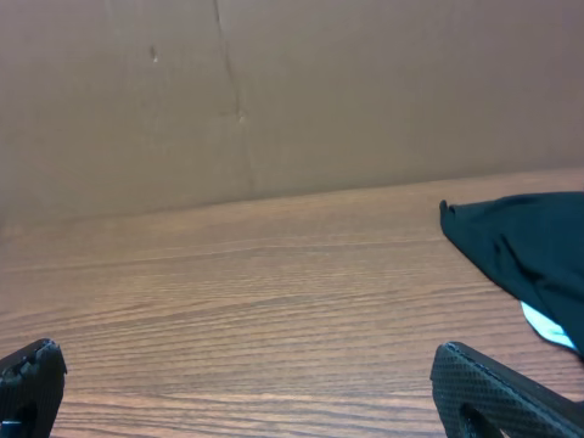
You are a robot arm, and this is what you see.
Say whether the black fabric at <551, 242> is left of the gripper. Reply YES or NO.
NO

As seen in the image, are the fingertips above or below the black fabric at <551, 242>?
below

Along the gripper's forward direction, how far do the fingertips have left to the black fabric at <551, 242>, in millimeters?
roughly 268 mm

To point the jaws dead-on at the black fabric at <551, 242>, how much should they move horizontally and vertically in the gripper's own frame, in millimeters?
297 mm right, 110 mm down

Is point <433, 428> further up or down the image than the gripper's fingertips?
down

